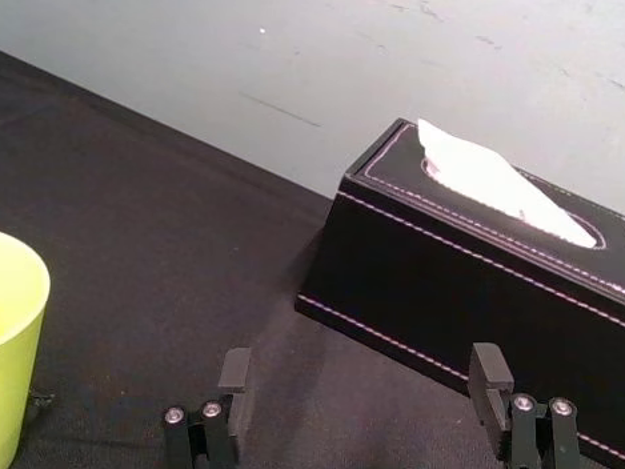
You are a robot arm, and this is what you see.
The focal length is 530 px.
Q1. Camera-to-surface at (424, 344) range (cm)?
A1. 29.1 cm

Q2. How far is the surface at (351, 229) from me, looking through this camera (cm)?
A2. 27.6 cm

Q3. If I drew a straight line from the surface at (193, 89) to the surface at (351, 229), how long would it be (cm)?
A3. 53.6 cm

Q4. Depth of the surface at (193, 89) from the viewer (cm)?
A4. 73.8 cm

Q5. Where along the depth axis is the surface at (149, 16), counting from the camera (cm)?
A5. 71.4 cm

